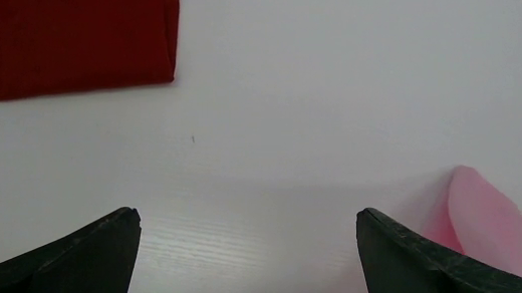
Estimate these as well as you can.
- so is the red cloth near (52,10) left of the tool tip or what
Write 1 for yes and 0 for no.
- 1
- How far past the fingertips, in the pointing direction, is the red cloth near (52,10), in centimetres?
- Approx. 28.6 cm
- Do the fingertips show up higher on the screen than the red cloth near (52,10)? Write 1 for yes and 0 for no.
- 0
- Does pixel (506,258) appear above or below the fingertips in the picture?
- Below
